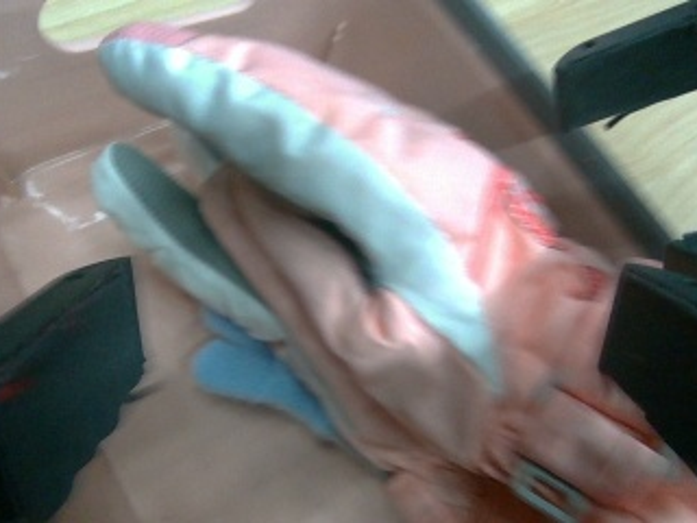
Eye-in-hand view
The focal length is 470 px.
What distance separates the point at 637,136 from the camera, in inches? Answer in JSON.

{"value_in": 13}

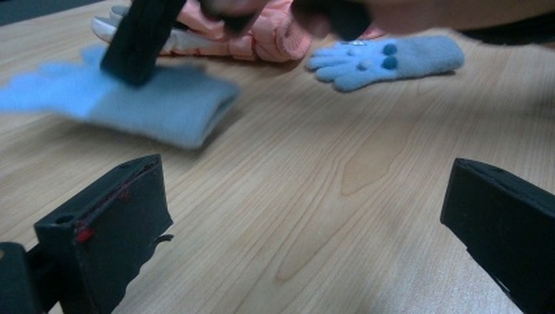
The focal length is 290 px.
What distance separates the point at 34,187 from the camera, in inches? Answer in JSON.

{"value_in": 6}

